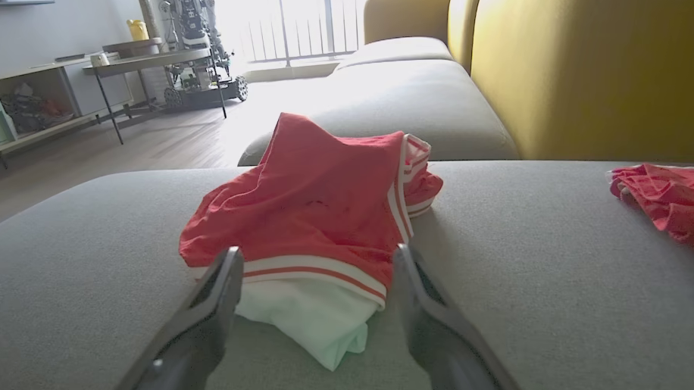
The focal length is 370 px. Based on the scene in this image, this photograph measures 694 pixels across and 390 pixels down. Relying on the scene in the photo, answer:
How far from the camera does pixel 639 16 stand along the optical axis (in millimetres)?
527

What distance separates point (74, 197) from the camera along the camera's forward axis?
533mm

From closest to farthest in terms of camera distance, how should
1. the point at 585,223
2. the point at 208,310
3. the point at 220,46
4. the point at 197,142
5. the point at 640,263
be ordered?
1. the point at 208,310
2. the point at 640,263
3. the point at 585,223
4. the point at 197,142
5. the point at 220,46

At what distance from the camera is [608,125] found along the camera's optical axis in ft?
1.95

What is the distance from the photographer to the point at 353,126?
793 mm

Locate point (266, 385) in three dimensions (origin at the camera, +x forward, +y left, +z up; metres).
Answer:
(0.236, 0.051, -0.121)

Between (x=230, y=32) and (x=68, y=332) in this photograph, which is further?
(x=230, y=32)

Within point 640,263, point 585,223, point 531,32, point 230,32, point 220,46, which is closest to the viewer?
point 640,263

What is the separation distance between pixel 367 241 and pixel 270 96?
298.0cm

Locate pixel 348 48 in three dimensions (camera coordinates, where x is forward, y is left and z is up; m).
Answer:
(3.798, -0.022, 1.450)

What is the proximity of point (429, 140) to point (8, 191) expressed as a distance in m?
2.08

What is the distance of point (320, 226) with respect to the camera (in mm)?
281

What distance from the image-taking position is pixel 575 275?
294 millimetres

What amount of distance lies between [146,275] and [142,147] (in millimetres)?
2124

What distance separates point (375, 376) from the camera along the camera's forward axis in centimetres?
23.5

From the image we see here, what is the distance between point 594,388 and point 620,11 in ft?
1.74

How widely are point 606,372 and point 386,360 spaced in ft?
0.41

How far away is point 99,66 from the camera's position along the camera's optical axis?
2.11 m

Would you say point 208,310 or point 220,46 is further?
point 220,46

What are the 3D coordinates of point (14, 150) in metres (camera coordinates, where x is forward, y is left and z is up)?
(2.389, 2.296, 0.310)

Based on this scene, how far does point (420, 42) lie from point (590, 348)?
220.8cm

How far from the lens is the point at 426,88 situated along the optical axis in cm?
104.1

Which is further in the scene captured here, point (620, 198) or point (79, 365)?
point (620, 198)
